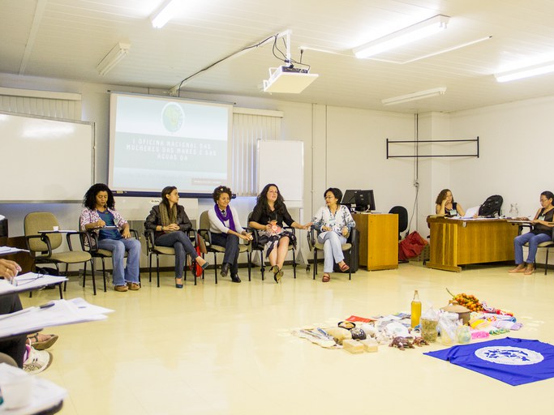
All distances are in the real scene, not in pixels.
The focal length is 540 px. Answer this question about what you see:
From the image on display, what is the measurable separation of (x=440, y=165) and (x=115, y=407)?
7.94 metres

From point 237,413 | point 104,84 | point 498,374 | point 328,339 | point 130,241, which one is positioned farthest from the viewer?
point 104,84

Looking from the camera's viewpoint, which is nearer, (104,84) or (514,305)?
(514,305)

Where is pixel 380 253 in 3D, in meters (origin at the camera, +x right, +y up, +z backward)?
(1.49, -0.66, -7.70)

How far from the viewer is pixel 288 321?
448 centimetres

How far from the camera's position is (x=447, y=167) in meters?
9.51

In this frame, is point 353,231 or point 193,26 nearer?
point 193,26

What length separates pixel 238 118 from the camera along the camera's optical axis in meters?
7.90

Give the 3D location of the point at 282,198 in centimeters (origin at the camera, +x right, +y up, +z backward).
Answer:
(8, 12, -738)

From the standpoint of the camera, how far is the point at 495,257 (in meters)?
8.04

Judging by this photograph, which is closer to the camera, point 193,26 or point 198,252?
point 193,26

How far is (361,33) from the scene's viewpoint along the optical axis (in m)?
5.03

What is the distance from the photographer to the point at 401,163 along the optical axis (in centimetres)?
945

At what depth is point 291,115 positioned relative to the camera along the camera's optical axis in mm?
8435

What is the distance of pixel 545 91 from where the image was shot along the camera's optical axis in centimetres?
764

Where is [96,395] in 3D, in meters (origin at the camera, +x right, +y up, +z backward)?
(-0.93, -0.97, -2.80)

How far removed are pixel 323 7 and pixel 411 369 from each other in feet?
9.45

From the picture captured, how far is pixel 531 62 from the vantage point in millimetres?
6107

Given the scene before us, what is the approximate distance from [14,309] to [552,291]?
18.1ft

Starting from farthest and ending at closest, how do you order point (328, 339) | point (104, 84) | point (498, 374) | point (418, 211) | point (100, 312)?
1. point (418, 211)
2. point (104, 84)
3. point (328, 339)
4. point (498, 374)
5. point (100, 312)

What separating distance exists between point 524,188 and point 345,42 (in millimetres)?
4540

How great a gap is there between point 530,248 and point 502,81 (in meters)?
2.41

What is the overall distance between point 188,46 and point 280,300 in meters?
2.77
